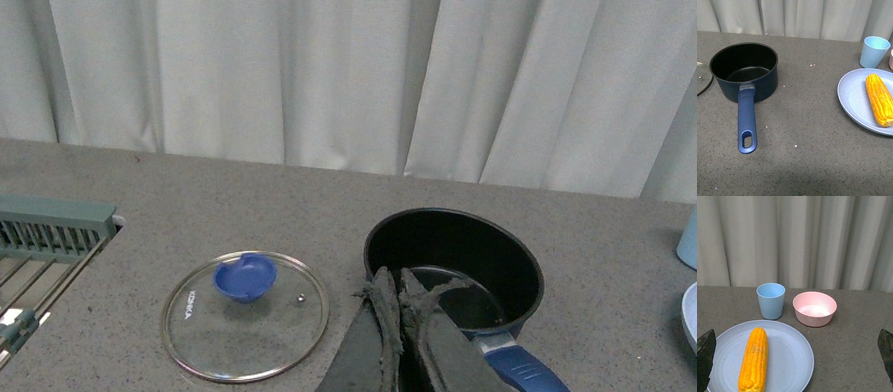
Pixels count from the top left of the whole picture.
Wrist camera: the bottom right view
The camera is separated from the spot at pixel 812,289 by 72.5 centimetres.
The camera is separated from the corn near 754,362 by 36.2 centimetres.
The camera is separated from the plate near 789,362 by 42.7 centimetres.
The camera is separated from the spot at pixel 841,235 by 62.5 centimetres.
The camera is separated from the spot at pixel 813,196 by 57.4 centimetres.
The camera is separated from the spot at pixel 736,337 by 46.8 centimetres.
